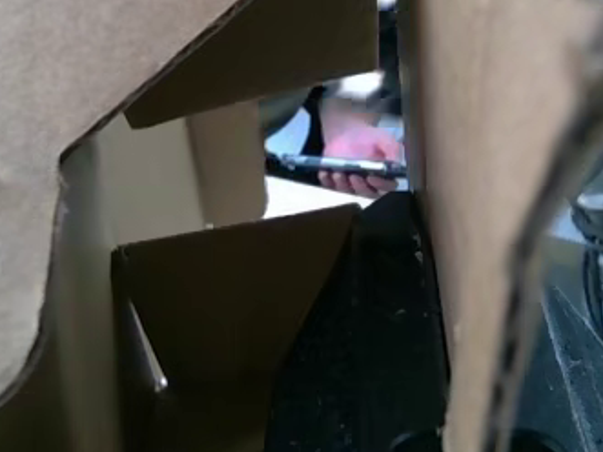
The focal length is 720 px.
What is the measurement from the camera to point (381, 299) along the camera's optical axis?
0.242 feet

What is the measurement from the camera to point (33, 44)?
0.191 ft

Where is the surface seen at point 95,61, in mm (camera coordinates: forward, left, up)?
(57, 16, 13)

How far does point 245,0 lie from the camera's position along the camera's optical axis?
0.06 meters

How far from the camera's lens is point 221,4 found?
57 mm

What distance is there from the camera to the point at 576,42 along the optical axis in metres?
0.06

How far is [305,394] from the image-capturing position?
69 mm

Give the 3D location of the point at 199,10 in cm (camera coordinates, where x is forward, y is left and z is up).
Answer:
(5.7, 0.8, 1.7)

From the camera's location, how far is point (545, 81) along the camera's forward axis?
6.4 centimetres

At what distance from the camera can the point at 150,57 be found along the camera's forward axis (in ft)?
0.19

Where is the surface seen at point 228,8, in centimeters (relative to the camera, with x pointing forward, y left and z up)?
(5.8, 0.6, 1.8)

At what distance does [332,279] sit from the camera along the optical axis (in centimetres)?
7.7
